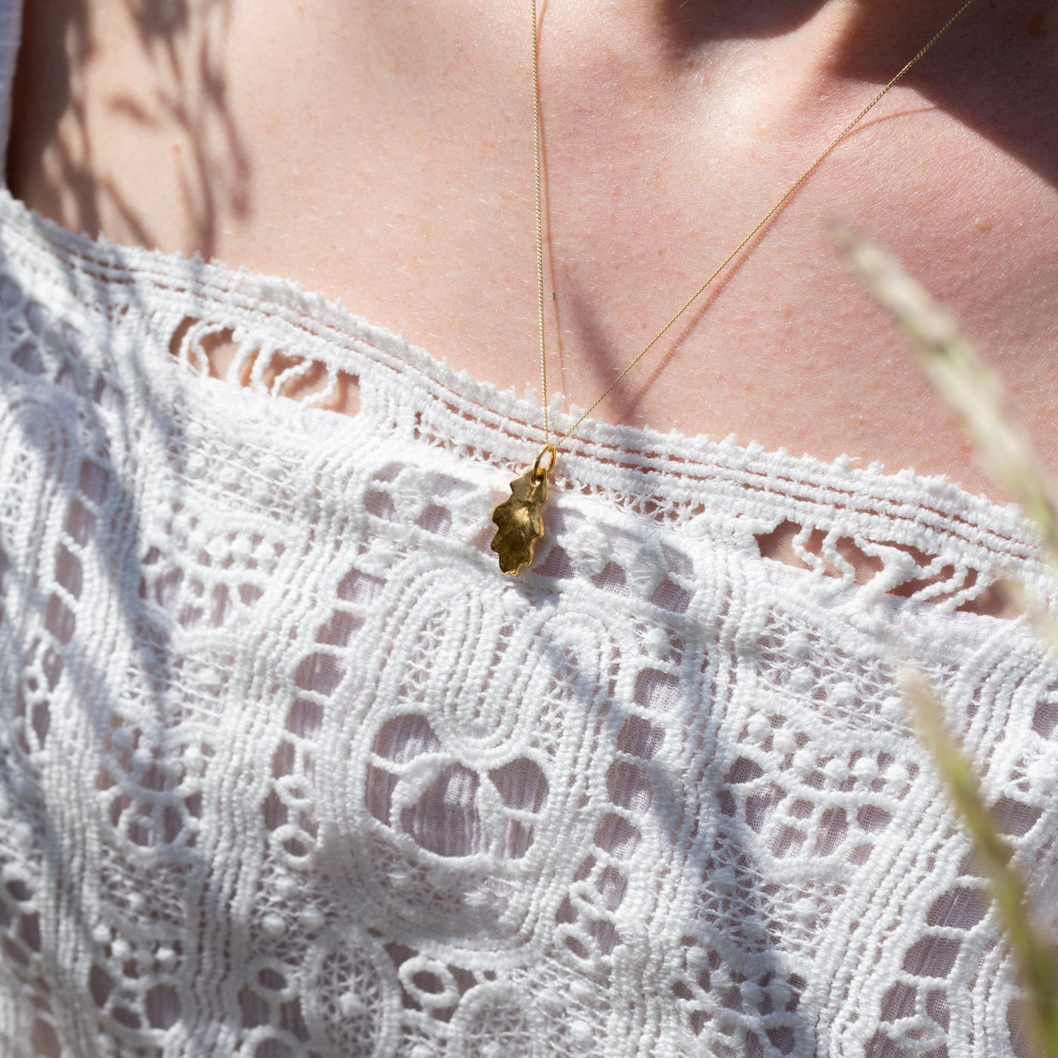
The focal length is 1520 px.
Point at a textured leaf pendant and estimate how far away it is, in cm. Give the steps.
Pixel: (523, 515)
Opposite edges: (505, 573), (546, 444)
Span in the image = √((546 − 505)² + (573 − 444)²) = 135 px
Physical span ≈ 1.9 cm
Depth = focal length × physical span ÷ span in the image = 1520 × 1.9 ÷ 135 = 21.4 cm
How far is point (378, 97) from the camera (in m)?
0.241
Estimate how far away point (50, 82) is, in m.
0.258
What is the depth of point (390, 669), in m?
0.218
